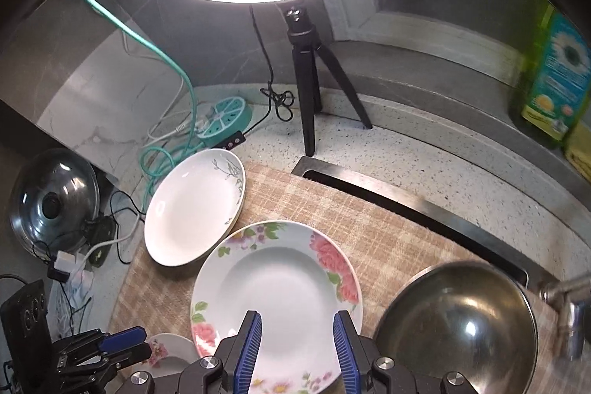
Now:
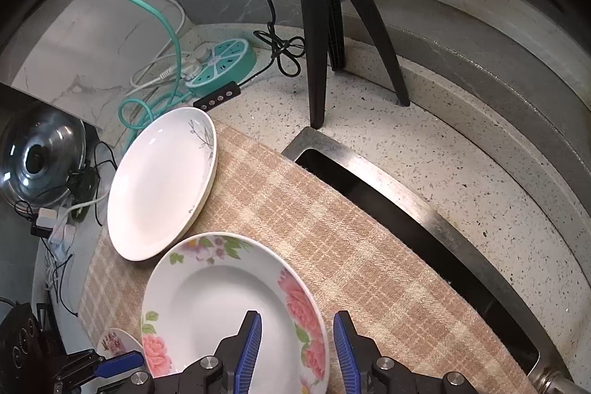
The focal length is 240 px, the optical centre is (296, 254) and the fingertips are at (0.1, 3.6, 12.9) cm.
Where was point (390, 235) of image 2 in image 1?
[377, 206]
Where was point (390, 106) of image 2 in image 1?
[359, 131]
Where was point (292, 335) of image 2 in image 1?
[326, 283]
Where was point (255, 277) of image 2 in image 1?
[291, 249]
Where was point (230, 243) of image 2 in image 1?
[269, 228]
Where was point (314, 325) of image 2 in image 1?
[342, 264]
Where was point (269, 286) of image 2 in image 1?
[303, 251]
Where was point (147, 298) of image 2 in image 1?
[196, 293]
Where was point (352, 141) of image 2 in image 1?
[337, 160]
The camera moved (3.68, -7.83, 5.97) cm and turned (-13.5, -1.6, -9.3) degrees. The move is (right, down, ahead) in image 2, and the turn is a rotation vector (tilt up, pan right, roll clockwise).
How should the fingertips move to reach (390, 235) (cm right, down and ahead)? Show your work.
Match in image 1: (377, 206)
Lens distortion: small
Corrected for the turn = (377, 206) rotated by (13.5, 1.6, 9.3) degrees = (403, 159)
Parallax in y = 159 - 235 = -76 px
Pixels from centre = 159 - 254 = -95 px
Depth = (focal length · move down - pixels from centre · move ahead) / parallax = (240 · (-7.83) - (-95) · 5.97) / (-76) = (-1879.2 - (-567.15)) / (-76) = -1312.05 / (-76) = 17.3 cm
Right of the camera ≈ 7.1 cm
Down from the camera ≈ -1.5 cm
From the fingertips = (right, down, depth) - fingertips = (7.1, -1.5, 17.3) - (0.1, 3.6, 12.9) = (7.0, -5.1, 4.4) cm
Between the fingers? no
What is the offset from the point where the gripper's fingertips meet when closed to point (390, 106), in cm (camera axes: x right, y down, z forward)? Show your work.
Match in image 1: (359, 131)
Lens distortion: too large to triangulate
Estimated depth ≈ 20.8 cm
Right of the camera ≈ 10.0 cm
Down from the camera ≈ -15.9 cm
From the fingertips = (right, down, depth) - fingertips = (10.0, -15.9, 20.8) - (0.1, 3.6, 12.9) = (9.9, -19.5, 7.9) cm
Between the fingers? no
